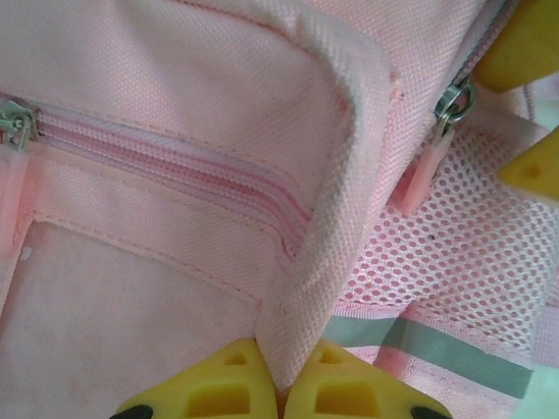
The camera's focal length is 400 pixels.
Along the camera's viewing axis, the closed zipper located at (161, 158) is 9.8 centimetres out.
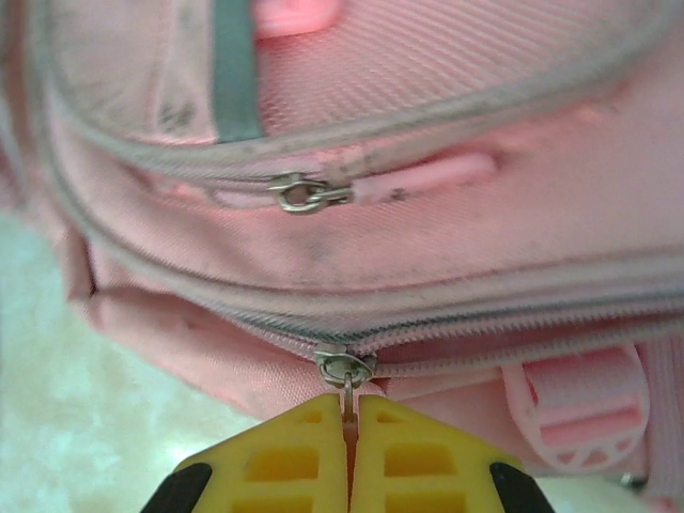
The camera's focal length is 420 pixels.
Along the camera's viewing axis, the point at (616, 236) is 9.7 centimetres out.
